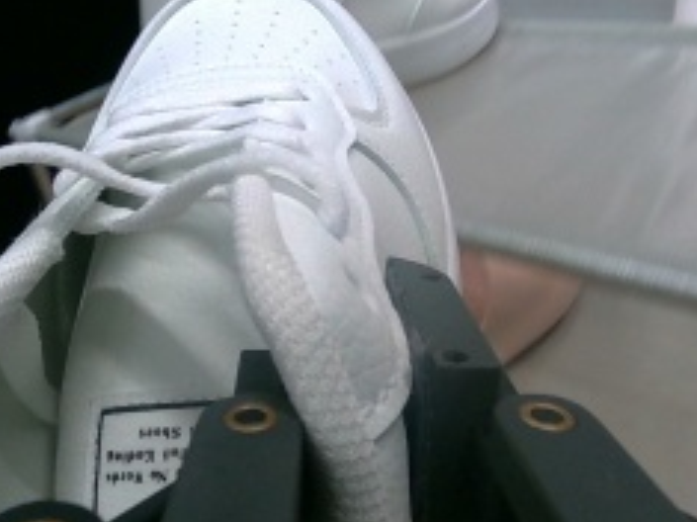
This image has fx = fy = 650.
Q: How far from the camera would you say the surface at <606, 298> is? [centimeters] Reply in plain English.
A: Seen from the camera, the surface at <606, 298> lies at a depth of 49.4 centimetres.
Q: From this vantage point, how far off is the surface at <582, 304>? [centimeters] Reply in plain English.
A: The camera's distance to the surface at <582, 304> comes out to 49.2 centimetres.
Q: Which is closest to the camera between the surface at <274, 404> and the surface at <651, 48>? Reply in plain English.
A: Of the surface at <274, 404> and the surface at <651, 48>, the one in front from the camera's view is the surface at <274, 404>.
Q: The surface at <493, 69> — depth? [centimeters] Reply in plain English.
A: Relative to the camera, the surface at <493, 69> sits at a depth of 41.7 centimetres.
